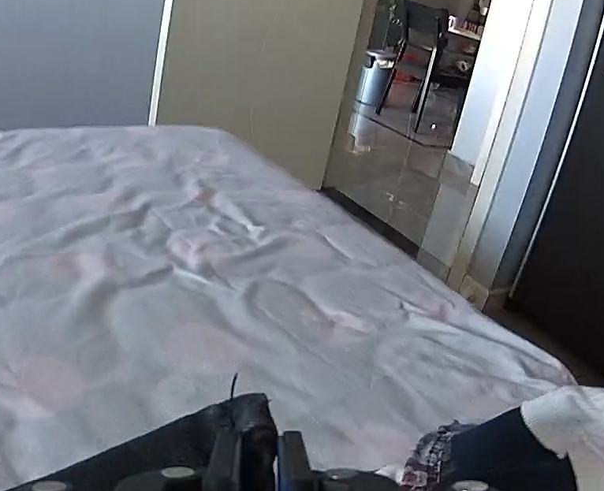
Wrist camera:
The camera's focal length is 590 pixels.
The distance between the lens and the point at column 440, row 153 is 11.9 ft.
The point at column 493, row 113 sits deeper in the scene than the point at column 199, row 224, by 6.6 ft.
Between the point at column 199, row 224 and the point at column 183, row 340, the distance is 0.8 ft.
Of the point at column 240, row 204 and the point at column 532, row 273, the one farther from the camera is the point at column 532, row 273.
